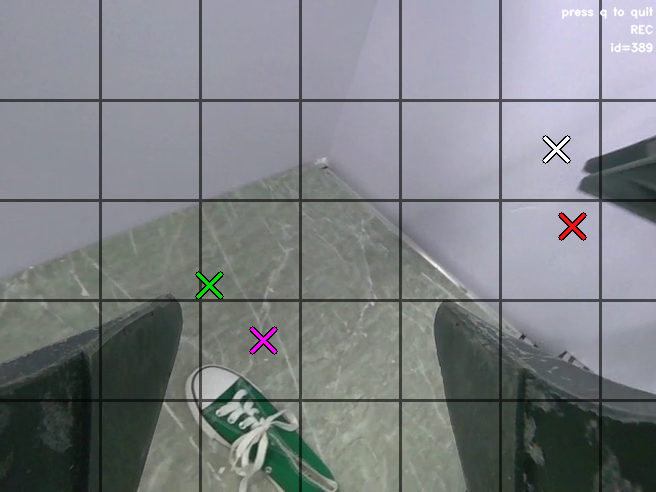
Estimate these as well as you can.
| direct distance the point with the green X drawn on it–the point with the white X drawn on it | 64.6 centimeters |
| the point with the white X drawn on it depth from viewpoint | 76.0 centimeters |
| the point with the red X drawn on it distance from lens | 79.4 centimeters |
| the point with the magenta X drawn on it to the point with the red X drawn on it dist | 58.3 centimeters |
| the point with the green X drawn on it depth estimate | 78.0 centimeters |
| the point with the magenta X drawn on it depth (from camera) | 73.5 centimeters |
